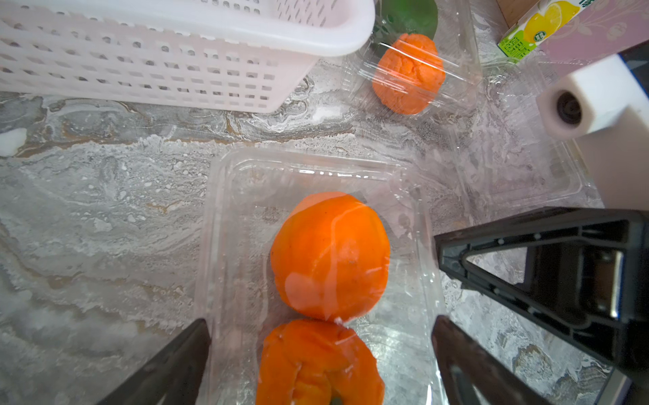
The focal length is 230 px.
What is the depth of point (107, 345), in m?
0.130
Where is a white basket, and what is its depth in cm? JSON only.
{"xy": [206, 54], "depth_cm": 11.8}
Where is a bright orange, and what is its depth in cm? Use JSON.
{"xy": [330, 252], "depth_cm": 11.9}
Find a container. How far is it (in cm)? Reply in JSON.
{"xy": [260, 180], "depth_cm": 18.7}
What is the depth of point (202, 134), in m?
0.183
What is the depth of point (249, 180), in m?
0.184
